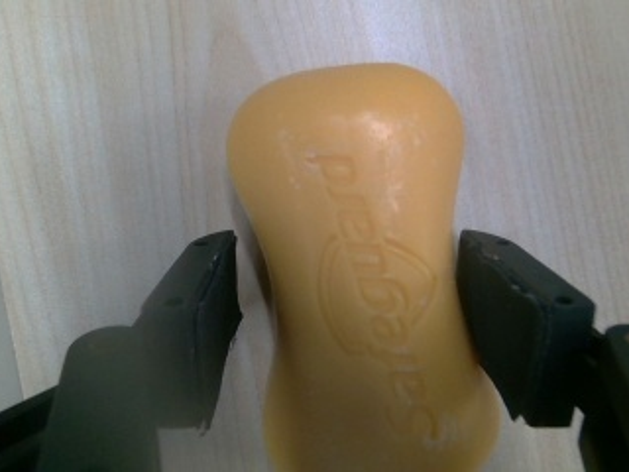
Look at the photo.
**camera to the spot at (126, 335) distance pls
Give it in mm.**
66 millimeters.

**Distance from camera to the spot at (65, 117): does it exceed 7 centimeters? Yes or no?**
Yes.

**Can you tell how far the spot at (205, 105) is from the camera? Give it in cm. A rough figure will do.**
11 centimeters.

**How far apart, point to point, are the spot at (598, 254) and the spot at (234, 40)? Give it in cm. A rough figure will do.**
11 centimeters.

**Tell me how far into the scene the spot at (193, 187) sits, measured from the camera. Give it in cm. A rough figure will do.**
11 centimeters.

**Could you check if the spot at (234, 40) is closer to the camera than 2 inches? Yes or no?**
No.

